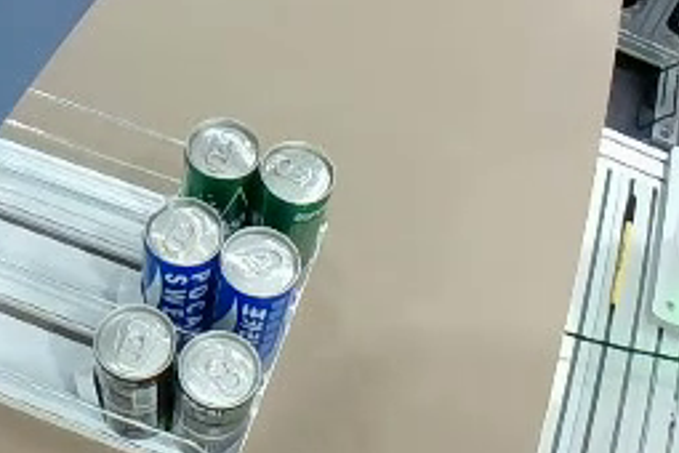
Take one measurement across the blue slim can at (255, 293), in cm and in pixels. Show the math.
Physical size ≈ 4.8 cm
Edges: (219, 284), (291, 302)
Apparent size = √((291 - 219)² + (302 - 284)²) = 74 px
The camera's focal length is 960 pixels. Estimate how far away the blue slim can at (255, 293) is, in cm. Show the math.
Depth = focal length · physical size / apparent size = 960 · 4.8 / 74 = 62.3 cm
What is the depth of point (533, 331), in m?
0.767
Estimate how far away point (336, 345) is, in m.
0.745
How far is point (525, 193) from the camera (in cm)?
82.9
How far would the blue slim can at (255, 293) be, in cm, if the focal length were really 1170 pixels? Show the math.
Depth = focal length · physical size / apparent size = 1170 · 4.8 / 74 = 75.9 cm
